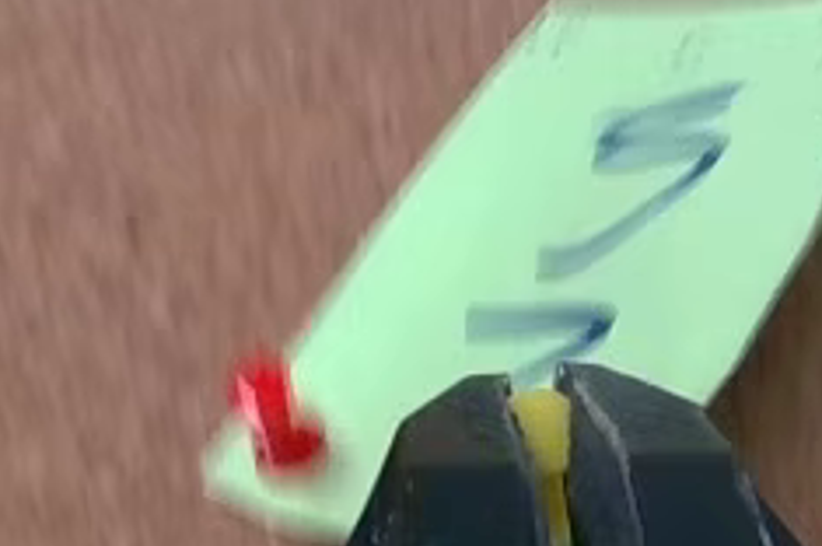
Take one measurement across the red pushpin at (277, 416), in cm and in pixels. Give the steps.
Real size ≈ 1.2 cm
Edges: (254, 358), (299, 468)
Apparent size = √((299 − 254)² + (468 − 358)²) = 119 px
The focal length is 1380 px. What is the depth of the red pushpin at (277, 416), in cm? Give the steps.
Depth = focal length × real size ÷ apparent size = 1380 × 1.2 ÷ 119 = 13.9 cm
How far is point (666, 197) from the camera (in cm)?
15.1
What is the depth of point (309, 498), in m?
0.136
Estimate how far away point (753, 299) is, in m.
0.139
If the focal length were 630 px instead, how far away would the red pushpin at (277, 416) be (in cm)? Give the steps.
Depth = focal length × real size ÷ apparent size = 630 × 1.2 ÷ 119 = 6.4 cm
